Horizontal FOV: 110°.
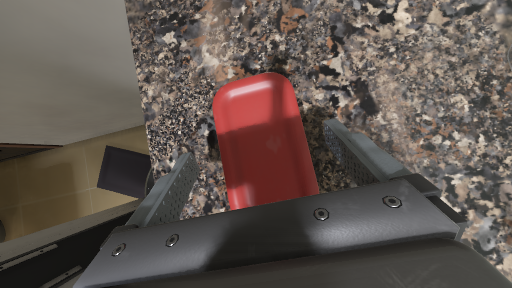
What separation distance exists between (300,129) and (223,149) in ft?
0.290

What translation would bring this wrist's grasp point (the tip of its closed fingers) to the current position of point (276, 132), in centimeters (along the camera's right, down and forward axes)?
(2.2, -1.5, 5.0)

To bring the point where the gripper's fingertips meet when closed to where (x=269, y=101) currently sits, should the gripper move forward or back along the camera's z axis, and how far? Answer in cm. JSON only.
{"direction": "forward", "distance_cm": 5.5}

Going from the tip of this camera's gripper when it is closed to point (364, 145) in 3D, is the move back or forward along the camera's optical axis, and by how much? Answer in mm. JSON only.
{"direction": "back", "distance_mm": 52}

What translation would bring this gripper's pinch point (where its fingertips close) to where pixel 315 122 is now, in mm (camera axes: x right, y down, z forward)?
(69, -28, 62)

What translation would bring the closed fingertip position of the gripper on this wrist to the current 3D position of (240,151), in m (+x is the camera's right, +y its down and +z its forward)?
(-0.019, 0.006, 0.053)

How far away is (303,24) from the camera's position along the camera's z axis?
0.223 meters

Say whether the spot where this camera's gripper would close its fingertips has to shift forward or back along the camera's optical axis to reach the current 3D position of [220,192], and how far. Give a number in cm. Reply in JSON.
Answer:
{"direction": "forward", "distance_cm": 7.2}

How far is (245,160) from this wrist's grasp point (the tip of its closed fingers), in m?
0.055

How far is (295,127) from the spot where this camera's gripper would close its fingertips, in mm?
64

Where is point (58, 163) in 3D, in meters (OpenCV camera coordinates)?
(-1.448, 0.143, 1.323)

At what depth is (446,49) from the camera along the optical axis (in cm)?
20.0

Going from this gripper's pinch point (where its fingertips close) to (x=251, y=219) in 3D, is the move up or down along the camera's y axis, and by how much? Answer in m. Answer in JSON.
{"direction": "down", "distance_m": 0.023}

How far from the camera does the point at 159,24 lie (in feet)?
0.816

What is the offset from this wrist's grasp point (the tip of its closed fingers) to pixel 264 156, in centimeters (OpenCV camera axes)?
(0.8, 1.2, 4.9)

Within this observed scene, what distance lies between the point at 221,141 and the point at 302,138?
9.0 centimetres

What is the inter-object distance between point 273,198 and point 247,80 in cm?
13.7

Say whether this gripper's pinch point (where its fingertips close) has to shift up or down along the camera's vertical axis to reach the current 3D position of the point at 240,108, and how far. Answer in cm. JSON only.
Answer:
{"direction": "up", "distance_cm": 4.4}

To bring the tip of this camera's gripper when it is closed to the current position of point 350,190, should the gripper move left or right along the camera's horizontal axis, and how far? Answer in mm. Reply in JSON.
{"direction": "right", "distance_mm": 31}

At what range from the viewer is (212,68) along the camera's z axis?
0.771 feet
